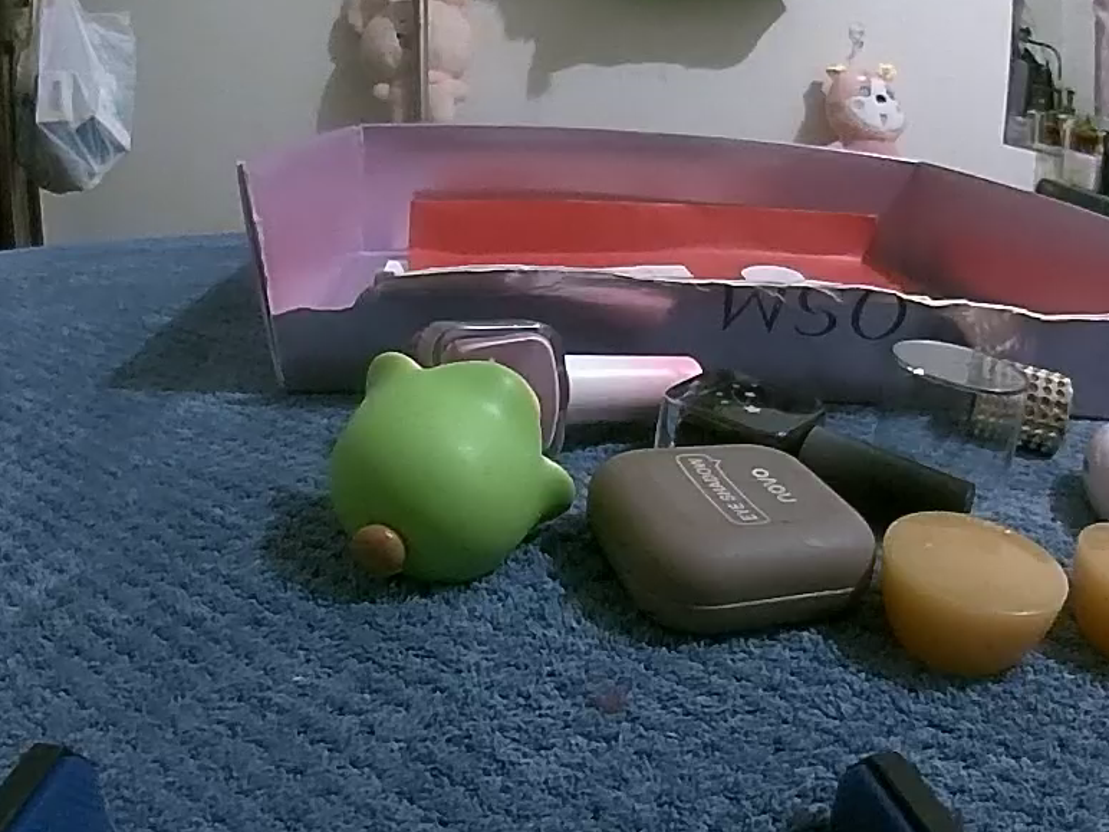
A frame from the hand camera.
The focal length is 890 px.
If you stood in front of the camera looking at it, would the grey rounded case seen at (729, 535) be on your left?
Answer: yes
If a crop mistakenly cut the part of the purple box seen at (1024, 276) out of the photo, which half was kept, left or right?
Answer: left
